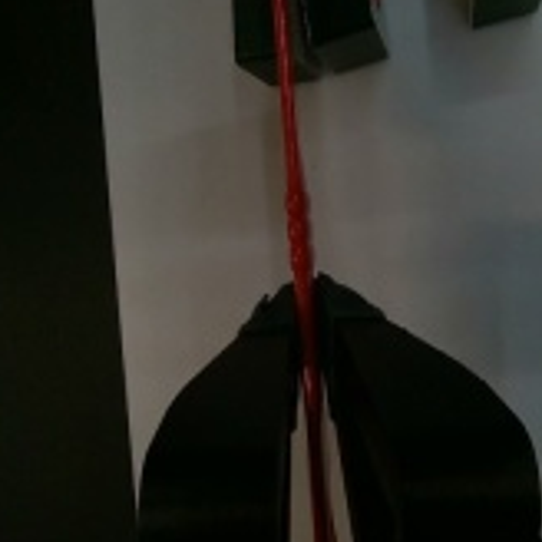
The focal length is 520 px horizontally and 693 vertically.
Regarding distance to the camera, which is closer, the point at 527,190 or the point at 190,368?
the point at 527,190

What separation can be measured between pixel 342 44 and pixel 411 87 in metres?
0.039

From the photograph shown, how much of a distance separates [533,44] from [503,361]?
0.081 metres

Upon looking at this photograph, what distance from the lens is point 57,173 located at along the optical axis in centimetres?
24.2

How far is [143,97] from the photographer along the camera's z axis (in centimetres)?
22.2

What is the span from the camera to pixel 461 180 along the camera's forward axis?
0.178 meters

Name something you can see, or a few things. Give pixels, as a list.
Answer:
- knife [282,87]

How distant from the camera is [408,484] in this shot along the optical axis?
71mm

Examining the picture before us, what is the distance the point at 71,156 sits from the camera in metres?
0.239

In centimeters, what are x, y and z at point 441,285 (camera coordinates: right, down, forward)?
(6.1, 0.4, 18.3)

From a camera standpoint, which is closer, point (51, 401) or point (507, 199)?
point (507, 199)

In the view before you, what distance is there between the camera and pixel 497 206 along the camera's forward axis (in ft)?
0.572

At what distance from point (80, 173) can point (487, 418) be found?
206mm

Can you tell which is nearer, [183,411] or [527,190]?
[183,411]

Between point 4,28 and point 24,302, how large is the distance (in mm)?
100

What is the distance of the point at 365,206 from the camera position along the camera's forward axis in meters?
0.191

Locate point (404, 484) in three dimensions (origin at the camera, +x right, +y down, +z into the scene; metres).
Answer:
(0.018, 0.022, 0.071)

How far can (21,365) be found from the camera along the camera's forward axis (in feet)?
0.843
